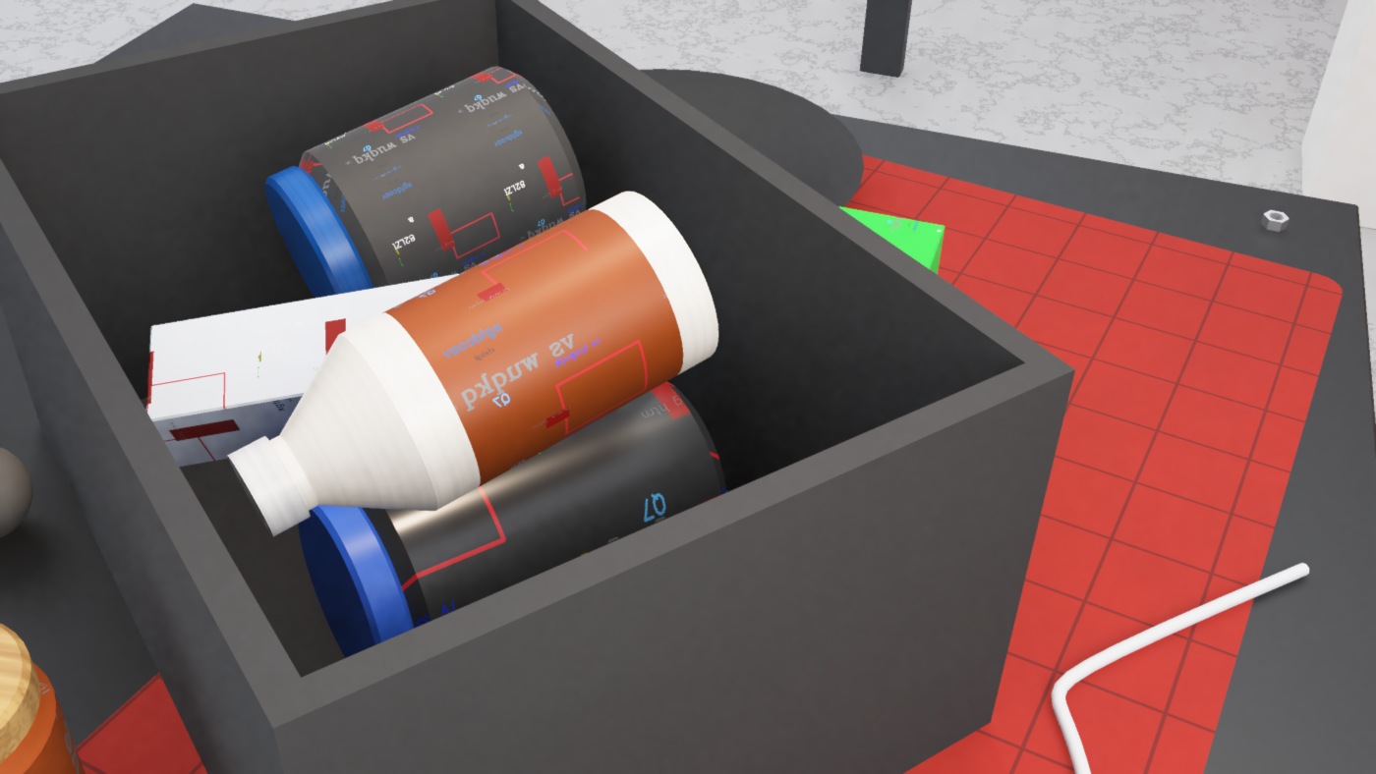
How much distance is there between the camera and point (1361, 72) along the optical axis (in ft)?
7.67

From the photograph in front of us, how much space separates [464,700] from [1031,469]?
20.4 centimetres

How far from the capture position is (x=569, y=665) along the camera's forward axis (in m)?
0.37

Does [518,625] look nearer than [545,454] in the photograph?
Yes

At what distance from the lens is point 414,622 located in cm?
49.9

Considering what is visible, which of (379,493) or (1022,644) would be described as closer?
(379,493)

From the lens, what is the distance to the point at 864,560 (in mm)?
426

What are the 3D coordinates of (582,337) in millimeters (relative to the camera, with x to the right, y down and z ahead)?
(-35, -16, 459)

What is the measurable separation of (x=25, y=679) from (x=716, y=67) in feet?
8.75

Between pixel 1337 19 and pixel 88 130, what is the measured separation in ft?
10.74

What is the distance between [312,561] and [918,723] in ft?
0.78

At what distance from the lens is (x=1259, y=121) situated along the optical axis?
9.246ft

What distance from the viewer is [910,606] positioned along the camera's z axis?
1.501 ft

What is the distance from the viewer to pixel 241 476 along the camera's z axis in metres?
0.44

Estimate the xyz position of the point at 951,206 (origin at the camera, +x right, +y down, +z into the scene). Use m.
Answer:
(0.162, -0.111, 0.858)

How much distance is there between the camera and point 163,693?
1.778 feet

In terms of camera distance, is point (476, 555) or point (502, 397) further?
point (476, 555)
